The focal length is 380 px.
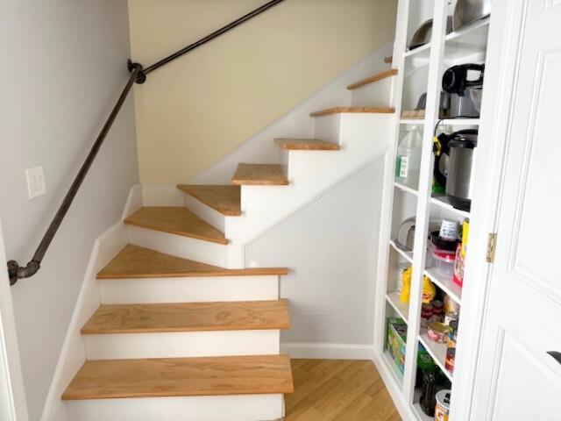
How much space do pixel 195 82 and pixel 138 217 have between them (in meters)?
1.03

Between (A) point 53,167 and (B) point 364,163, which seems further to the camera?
(B) point 364,163

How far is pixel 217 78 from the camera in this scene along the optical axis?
268cm

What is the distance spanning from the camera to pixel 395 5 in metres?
2.64

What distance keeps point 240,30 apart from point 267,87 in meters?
0.42

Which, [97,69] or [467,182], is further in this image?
[97,69]

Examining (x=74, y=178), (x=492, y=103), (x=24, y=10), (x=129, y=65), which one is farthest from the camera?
(x=129, y=65)

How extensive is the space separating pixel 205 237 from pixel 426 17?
1623 millimetres

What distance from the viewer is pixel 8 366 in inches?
46.6

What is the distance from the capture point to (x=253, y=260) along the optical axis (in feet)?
6.89

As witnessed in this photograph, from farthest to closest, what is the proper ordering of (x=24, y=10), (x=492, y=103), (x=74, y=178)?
(x=74, y=178) → (x=24, y=10) → (x=492, y=103)

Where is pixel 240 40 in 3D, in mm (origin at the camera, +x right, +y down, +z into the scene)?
(-278, -1181, 2643)

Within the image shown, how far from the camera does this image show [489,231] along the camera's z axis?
3.86 ft

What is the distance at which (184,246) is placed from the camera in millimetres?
2223

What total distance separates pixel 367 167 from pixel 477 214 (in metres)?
0.88

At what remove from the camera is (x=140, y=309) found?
199cm

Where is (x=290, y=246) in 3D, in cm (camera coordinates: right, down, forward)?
(6, 20, 212)

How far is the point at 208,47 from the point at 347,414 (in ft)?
7.91

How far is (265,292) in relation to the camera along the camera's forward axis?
2105mm

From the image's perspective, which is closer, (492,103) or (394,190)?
(492,103)

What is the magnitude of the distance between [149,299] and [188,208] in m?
0.85

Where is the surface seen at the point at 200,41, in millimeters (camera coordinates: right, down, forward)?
(-539, -1134, 2551)

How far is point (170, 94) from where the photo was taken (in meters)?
2.68
